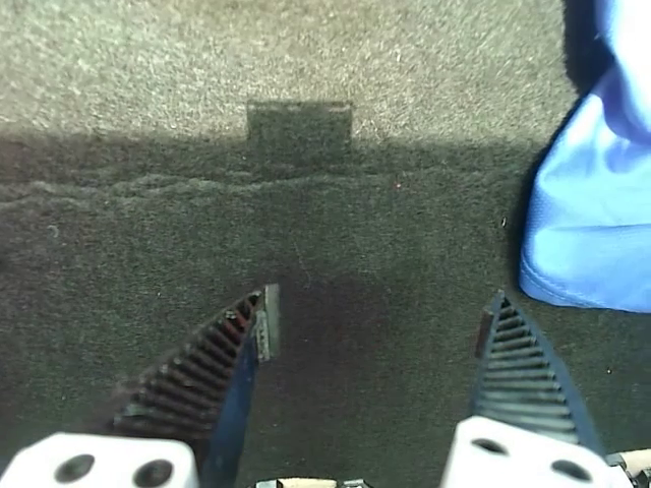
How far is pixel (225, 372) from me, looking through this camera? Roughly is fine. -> 10cm
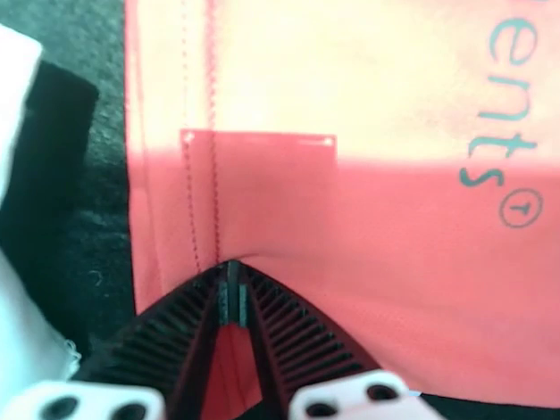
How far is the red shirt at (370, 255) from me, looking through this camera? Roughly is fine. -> 13cm
